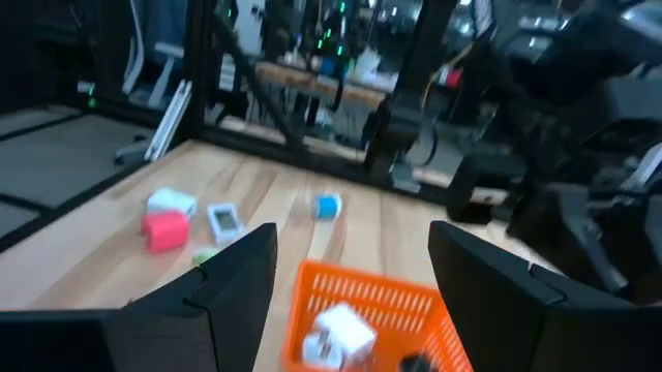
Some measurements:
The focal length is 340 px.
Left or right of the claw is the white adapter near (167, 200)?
Left
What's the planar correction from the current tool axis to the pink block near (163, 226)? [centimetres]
Left: 18.5 centimetres / down: 11.2 centimetres
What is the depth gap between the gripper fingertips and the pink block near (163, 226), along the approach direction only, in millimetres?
Around 218 millimetres
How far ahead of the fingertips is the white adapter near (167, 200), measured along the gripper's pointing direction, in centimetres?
Around 27.8 centimetres
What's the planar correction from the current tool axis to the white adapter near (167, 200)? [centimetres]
Left: 20.8 centimetres / down: 10.9 centimetres
